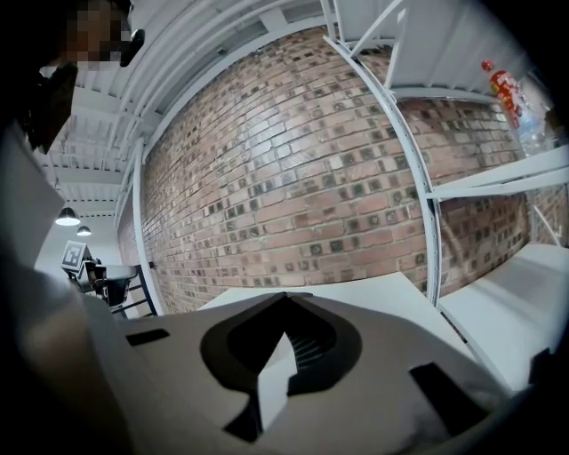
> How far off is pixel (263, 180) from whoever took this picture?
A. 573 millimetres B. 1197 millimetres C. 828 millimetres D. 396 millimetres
A
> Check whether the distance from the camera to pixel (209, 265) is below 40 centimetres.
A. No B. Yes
A
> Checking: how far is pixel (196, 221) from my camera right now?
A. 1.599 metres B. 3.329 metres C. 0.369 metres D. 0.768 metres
D
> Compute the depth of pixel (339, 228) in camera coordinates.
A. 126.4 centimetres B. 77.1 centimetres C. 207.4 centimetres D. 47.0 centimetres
D
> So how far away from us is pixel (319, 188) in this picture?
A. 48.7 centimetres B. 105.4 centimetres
A
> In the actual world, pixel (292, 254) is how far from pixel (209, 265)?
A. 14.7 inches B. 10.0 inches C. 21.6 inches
C
